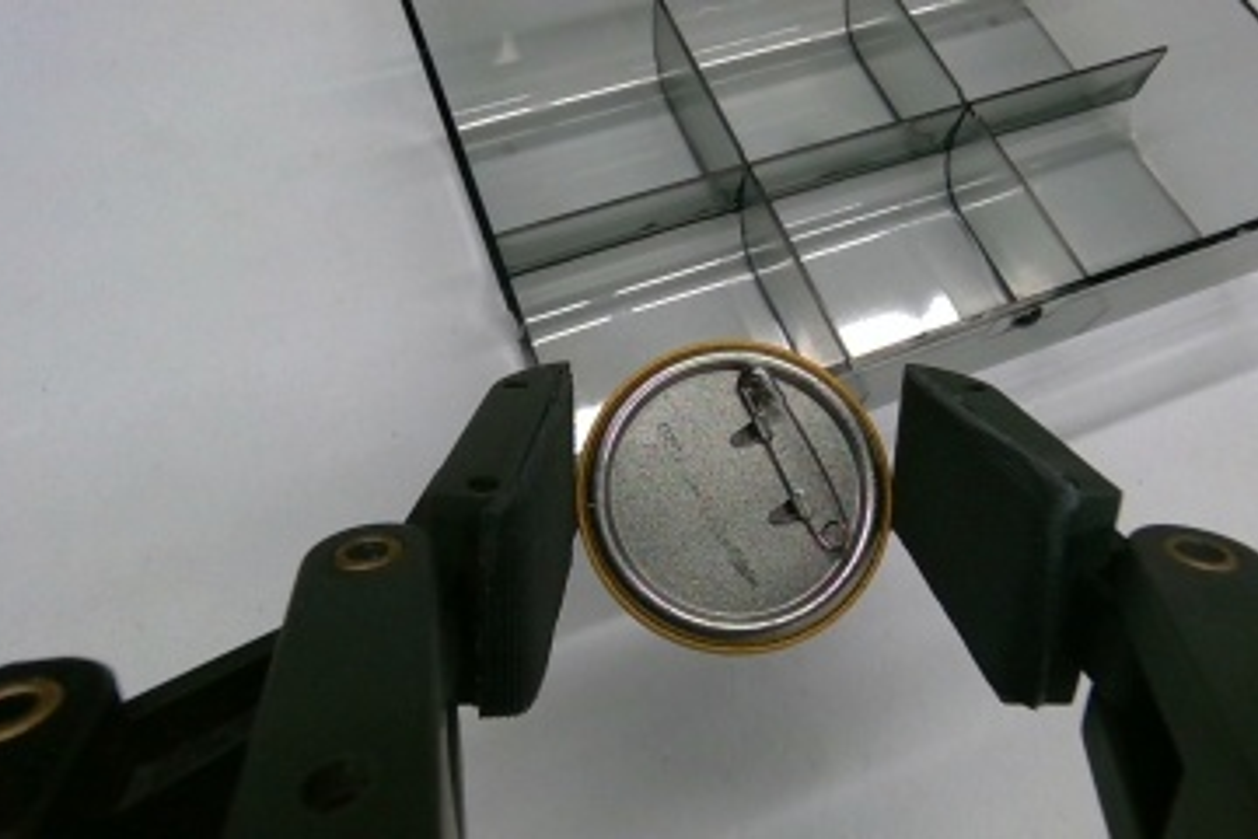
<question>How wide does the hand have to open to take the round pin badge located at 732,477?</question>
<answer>That'd be about 4.0 cm.</answer>
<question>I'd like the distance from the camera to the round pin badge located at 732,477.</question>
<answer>9.9 cm from the camera.</answer>
